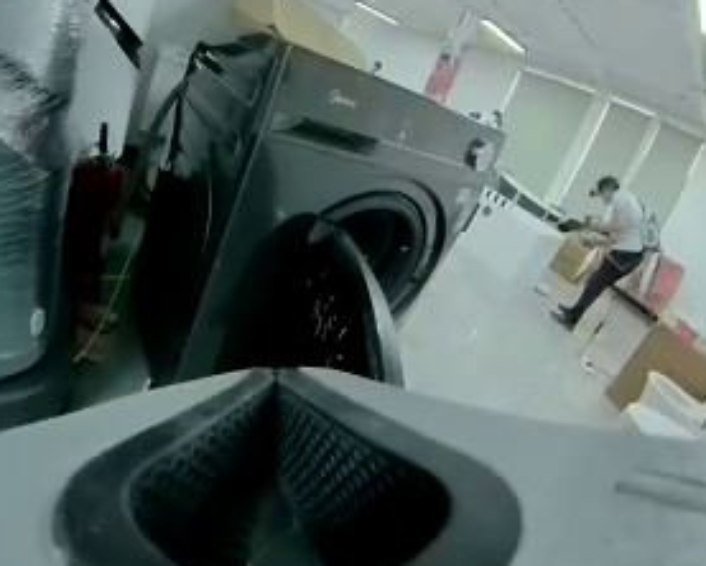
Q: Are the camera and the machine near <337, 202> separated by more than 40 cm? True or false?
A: true
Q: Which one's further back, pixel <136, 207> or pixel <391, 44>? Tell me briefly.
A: Pixel <391, 44> is deeper.
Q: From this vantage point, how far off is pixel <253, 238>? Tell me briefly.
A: It's roughly 59.3 cm from the lens.
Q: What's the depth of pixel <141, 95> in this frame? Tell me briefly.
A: It's roughly 114.6 cm from the lens.
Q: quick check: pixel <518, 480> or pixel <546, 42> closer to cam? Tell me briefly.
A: Pretty sure it's pixel <518, 480>.
